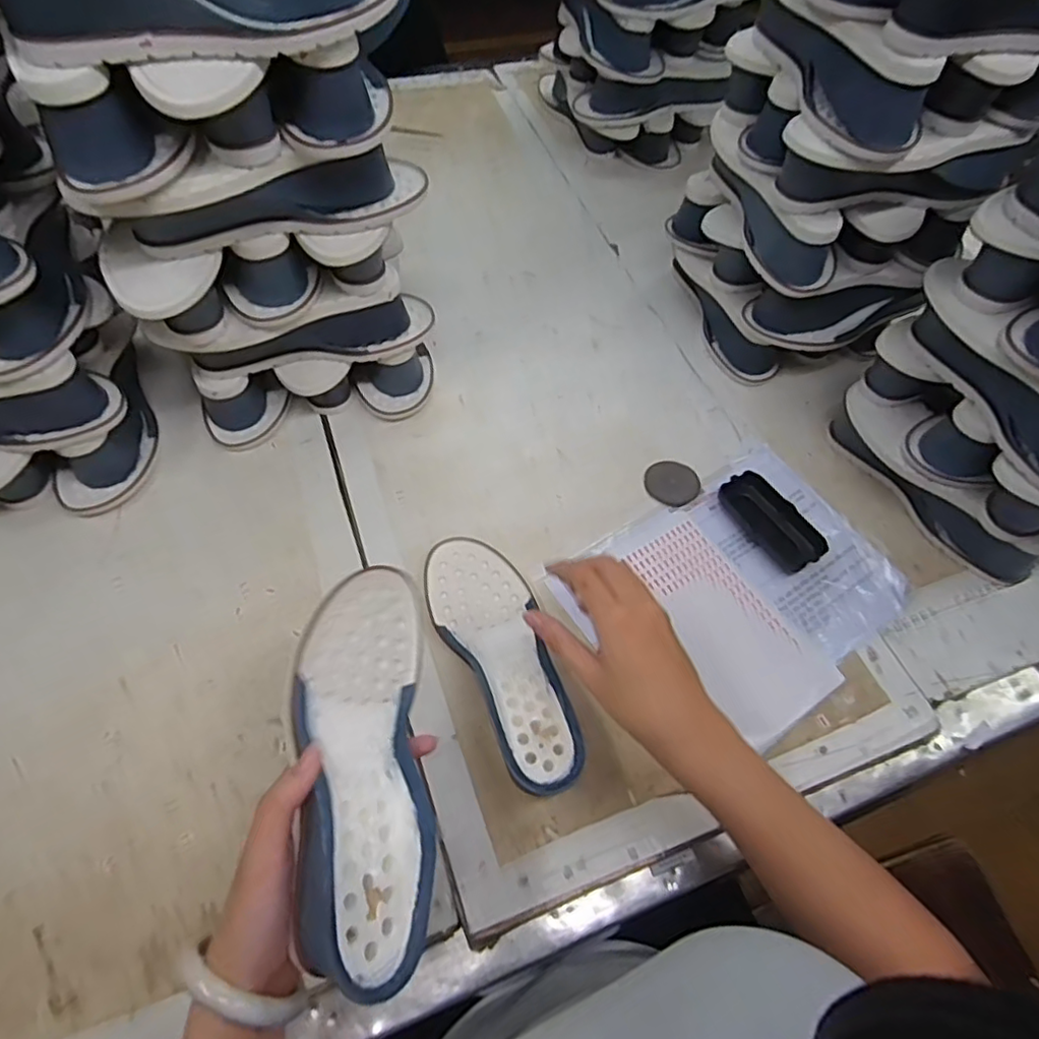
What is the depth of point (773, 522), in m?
0.601
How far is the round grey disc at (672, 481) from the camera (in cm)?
64.3
